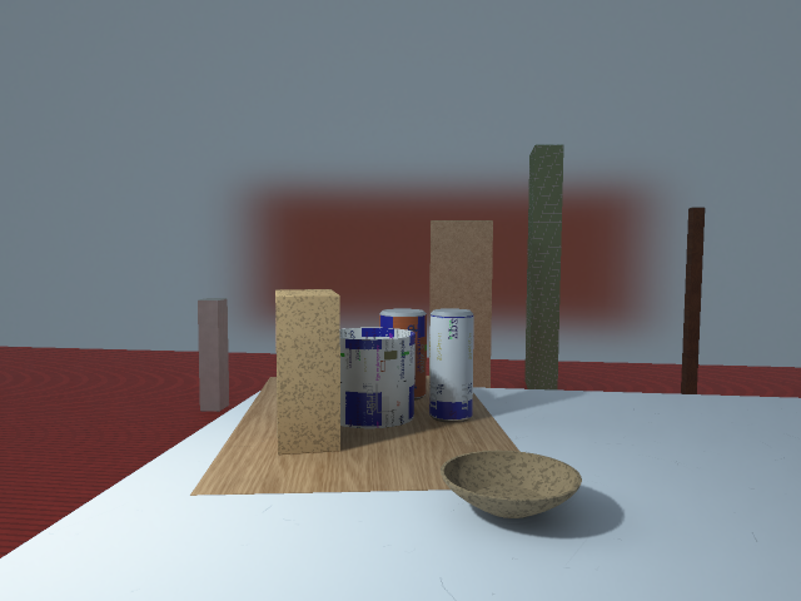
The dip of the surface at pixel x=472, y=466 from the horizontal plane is 45°.
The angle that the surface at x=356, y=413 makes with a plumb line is 1°.
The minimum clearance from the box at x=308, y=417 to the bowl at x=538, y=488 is 0.149 metres.
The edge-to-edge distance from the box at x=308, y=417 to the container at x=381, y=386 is 0.010 metres.
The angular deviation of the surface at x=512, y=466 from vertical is 47°.
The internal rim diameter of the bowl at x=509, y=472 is 0.107 metres.
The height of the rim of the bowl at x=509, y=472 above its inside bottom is 0.022 metres.
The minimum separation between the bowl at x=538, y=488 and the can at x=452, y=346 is 0.189 metres.
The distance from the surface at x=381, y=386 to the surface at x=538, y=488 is 0.252 metres.
